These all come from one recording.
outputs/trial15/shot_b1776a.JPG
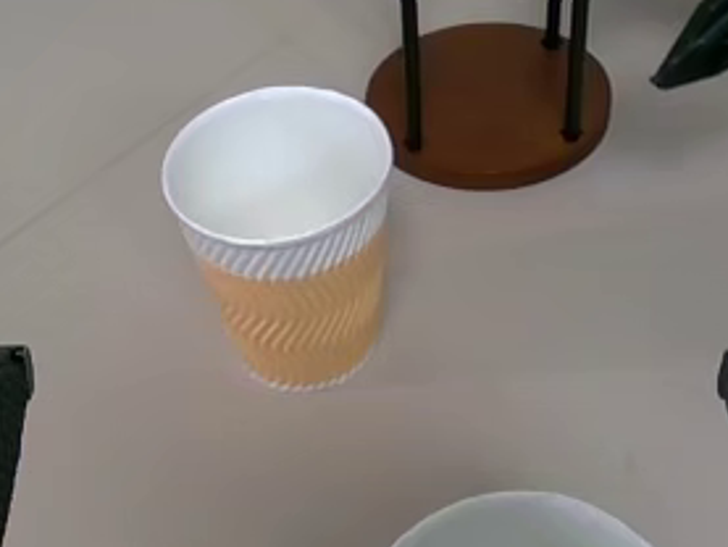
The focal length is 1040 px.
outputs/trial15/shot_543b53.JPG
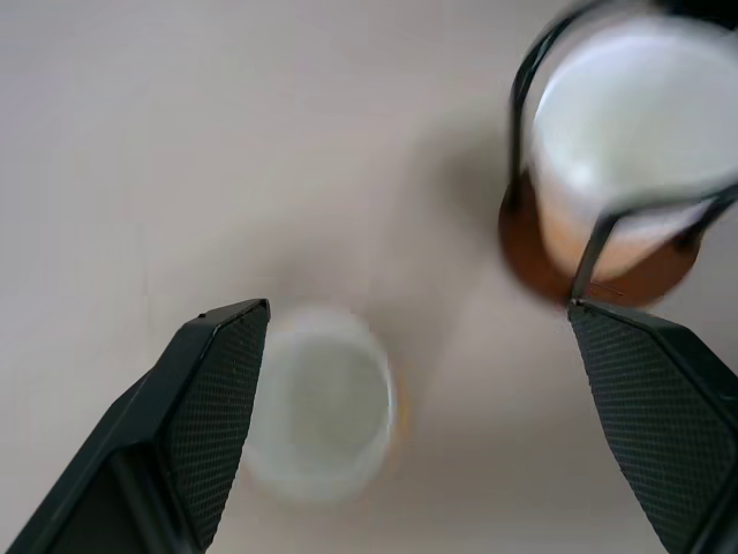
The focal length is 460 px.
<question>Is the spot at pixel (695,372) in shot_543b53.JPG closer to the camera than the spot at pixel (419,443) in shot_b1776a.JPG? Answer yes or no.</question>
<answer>Yes</answer>
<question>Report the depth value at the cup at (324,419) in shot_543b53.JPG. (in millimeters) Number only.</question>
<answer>264</answer>
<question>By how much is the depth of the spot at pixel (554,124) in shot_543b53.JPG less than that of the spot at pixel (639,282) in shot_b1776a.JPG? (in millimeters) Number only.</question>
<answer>210</answer>
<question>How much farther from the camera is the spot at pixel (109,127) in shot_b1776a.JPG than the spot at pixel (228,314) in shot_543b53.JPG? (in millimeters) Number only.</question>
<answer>391</answer>
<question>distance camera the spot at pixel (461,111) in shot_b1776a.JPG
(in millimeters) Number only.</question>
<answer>450</answer>
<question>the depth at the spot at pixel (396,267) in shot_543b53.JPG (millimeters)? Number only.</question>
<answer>285</answer>
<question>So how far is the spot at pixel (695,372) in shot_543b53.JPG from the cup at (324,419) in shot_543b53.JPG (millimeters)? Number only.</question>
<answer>221</answer>
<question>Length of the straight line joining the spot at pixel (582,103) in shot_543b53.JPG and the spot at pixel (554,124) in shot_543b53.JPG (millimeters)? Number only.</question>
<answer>14</answer>
